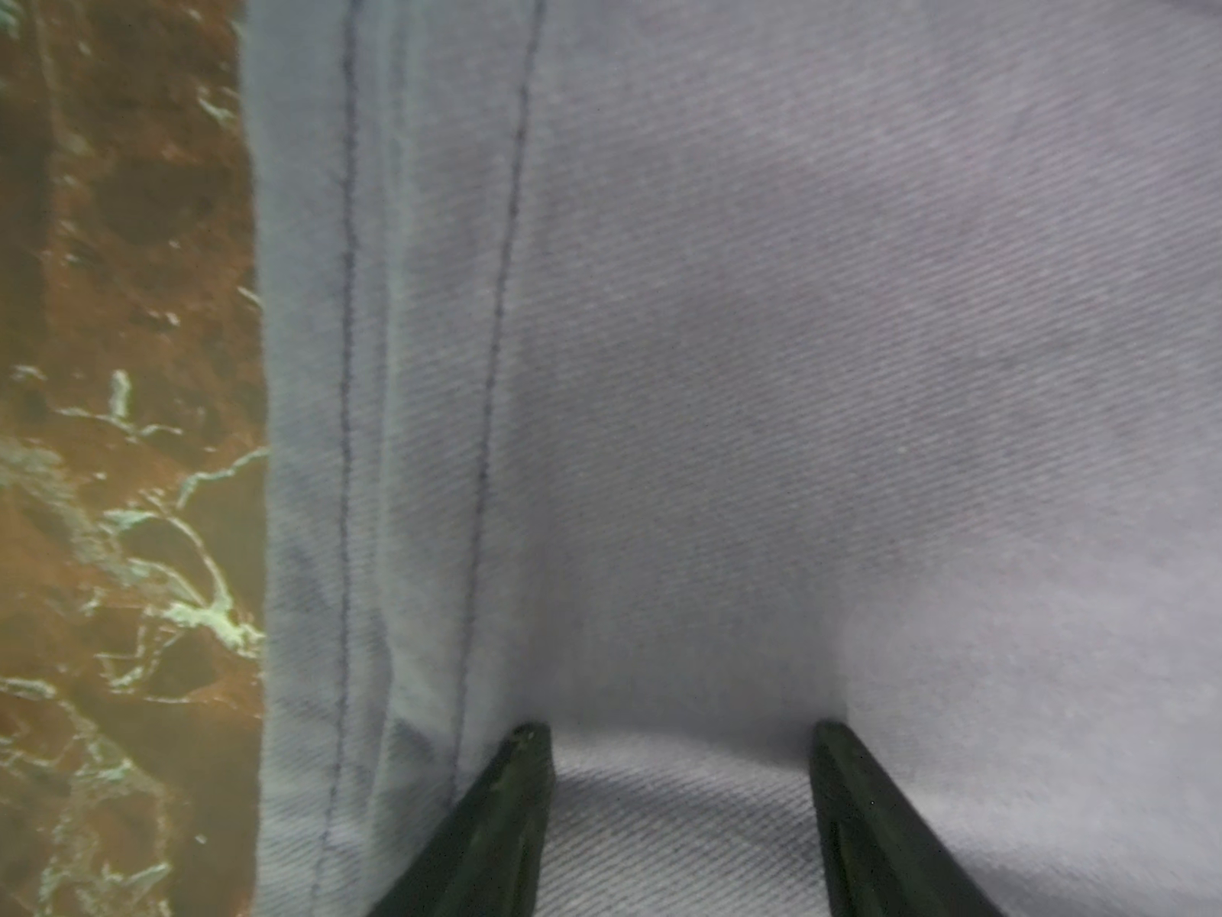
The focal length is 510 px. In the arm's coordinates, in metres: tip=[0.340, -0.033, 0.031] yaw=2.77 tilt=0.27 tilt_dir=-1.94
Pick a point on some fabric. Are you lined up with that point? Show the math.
Fabric: at (842, 361)
Going straight down, the gripper lands at: (679, 710)
Offset right in the image ≈ 0.028 m
Offset up in the image ≈ 0.066 m
Image right, in the arm's axes = (cos(yaw), sin(yaw)) = (cos(2.77), sin(2.77)) = (-0.932, 0.363)
Image up, in the arm's axes = (-sin(yaw), cos(yaw)) = (-0.363, -0.932)
Move = offset right × image right + offset up × image up = 0.028 × (-0.932, 0.363) + 0.066 × (-0.363, -0.932) = (-0.050, -0.051) m
New position = tip + move = (0.340, -0.033) + (-0.050, -0.051) = (0.290, -0.084) m
Length of the move = √((-0.050)² + (-0.051)²) = 0.071 m
Lined up (within 0.02 m)? 0.071 ≥ 0.02, so no
